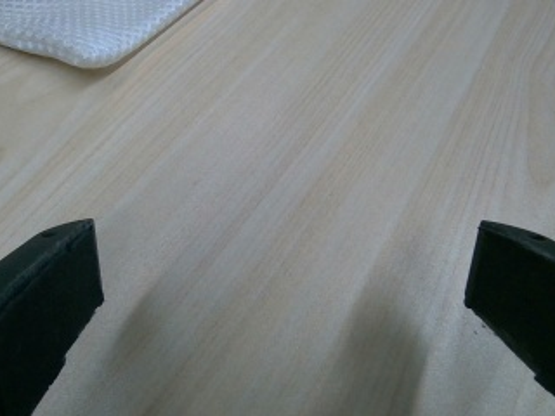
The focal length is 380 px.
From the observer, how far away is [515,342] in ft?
0.27

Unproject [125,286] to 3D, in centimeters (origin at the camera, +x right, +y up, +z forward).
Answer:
(-4.6, -2.4, 11.1)

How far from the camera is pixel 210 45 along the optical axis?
162 millimetres

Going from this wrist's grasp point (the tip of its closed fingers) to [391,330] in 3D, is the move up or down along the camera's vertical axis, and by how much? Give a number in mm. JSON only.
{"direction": "down", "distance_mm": 28}

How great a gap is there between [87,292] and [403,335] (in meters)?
0.09

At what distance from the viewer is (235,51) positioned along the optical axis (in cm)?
16.1

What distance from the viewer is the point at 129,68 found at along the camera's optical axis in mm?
152

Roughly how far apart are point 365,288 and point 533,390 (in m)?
0.05

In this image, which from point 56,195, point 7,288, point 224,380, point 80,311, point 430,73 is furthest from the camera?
point 430,73

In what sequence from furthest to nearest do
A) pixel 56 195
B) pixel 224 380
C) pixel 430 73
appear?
pixel 430 73 → pixel 56 195 → pixel 224 380

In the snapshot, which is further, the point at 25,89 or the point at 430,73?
the point at 430,73

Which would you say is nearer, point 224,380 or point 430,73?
point 224,380

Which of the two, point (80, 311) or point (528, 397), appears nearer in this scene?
point (80, 311)

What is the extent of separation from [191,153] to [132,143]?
0.02 metres

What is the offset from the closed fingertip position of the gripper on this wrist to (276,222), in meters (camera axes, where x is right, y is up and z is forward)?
(-0.002, 0.003, 0.012)

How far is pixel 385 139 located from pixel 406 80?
3.4cm

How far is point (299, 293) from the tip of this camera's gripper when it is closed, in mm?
19

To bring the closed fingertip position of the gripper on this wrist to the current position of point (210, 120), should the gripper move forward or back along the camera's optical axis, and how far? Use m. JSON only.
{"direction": "forward", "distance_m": 0.029}

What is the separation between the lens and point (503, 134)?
0.15 meters

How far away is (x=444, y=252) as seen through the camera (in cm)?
12.6

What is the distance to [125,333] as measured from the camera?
0.10 meters

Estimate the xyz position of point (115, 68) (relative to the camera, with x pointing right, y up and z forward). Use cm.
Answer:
(-6.7, 5.8, 15.1)

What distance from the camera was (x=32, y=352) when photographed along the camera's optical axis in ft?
0.20

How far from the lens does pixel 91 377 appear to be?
9.8cm

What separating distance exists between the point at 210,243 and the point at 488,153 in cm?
10.9

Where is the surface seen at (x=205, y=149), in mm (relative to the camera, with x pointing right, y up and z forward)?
(-26, 21, 136)

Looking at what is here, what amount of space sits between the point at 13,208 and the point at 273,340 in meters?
0.10
